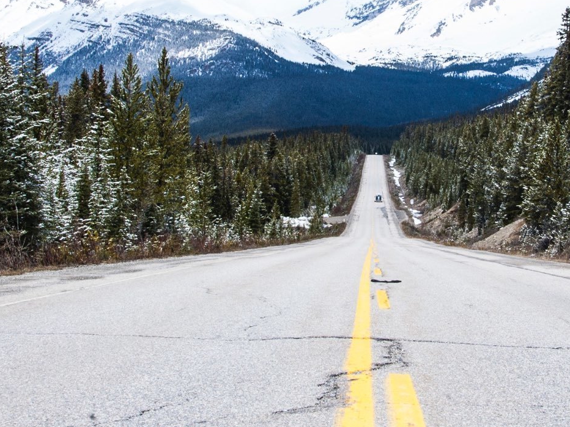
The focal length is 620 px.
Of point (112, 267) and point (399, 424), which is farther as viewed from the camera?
point (112, 267)

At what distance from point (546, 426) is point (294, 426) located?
1.27 metres

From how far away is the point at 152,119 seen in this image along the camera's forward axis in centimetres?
3111

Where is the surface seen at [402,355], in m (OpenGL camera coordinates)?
(0.91, -1.09, -4.71)

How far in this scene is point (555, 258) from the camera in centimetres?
2981

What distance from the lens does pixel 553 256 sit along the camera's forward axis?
30911 mm

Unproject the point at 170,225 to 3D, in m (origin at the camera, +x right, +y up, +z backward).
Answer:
(-5.76, -0.57, -33.14)

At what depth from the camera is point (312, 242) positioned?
51.2m

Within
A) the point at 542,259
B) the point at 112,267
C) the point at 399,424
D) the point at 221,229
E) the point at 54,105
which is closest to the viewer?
the point at 399,424

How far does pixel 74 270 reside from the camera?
15.0 m

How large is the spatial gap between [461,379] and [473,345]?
119 cm

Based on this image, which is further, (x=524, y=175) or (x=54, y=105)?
(x=54, y=105)

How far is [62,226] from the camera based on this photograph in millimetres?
30691

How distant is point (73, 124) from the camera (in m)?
67.2

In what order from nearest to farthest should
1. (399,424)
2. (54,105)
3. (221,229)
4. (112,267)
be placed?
(399,424)
(112,267)
(221,229)
(54,105)

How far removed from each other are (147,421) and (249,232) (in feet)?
173

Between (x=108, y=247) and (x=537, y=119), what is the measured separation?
44346 millimetres

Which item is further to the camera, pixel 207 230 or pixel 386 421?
pixel 207 230

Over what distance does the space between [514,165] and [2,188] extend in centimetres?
3876

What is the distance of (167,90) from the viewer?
33.9 m

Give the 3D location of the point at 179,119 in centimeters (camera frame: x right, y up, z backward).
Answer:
(-543, 500, -3366)

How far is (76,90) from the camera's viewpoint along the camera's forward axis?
70.3m

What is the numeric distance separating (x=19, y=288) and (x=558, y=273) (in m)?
10.9
